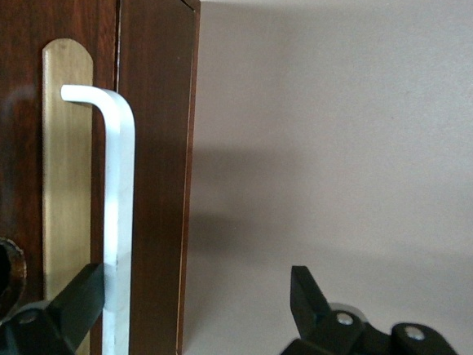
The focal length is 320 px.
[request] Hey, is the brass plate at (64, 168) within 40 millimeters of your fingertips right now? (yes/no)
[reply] No
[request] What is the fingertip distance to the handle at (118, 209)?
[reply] Around 6.0 centimeters
